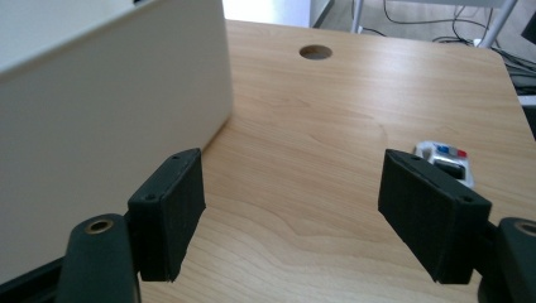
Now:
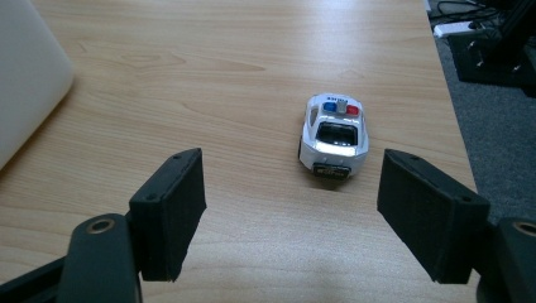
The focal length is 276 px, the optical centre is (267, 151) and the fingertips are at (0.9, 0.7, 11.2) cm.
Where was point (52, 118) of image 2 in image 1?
[218, 134]
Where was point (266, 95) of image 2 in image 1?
[376, 137]
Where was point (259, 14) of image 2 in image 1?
[364, 76]
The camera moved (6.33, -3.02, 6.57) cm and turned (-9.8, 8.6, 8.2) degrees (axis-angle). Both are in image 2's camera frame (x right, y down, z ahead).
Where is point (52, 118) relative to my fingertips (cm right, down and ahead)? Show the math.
In image 1: (218, 134)
Lens distortion: small
With the camera's turn undone = (218, 134) rotated by (9.8, -8.6, -8.2) degrees = (166, 95)
Disparity in x = 166 − 52 = 114 px
Pixels from centre = 166 − 267 = -101 px
Depth = (focal length × move right − pixels from centre × move ahead) / disparity = (276 × 6.33 − (-101) × 6.57) / 114 = (1747.08 − (-663.57)) / 114 = 2410.65 / 114 = 21.1 cm
Right of the camera ≈ -16.6 cm
Down from the camera ≈ -2.6 cm
Offset = (right, down, depth) − fingertips = (-16.6, -2.6, 21.1) − (0.9, 0.7, 11.2) = (-17.5, -3.3, 9.9) cm
Between the fingers? no
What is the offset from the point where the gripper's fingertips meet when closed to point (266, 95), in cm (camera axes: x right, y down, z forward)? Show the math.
In image 1: (376, 137)
Lens distortion: small
With the camera's turn undone = (376, 137) rotated by (9.8, -8.6, -8.2) degrees = (326, 78)
Disparity in x = 326 − 266 = 60 px
Pixels from centre = 326 − 267 = 59 px
Depth = (focal length × move right − pixels from centre × move ahead) / disparity = (276 × 6.33 − 59 × 6.57) / 60 = (1747.08 − 387.63) / 60 = 1359.45 / 60 = 22.7 cm
Right of the camera = (x − centre x) × depth / focal length = (266 − 267) × 22.7 / 276 = -0.1 cm
Down from the camera = (y − centre y) × depth / focal length = (95 − 151) × 22.7 / 276 = -4.6 cm
Offset = (right, down, depth) − fingertips = (-0.1, -4.6, 22.7) − (0.9, 0.7, 11.2) = (-1.0, -5.3, 11.5) cm
Between the fingers? no
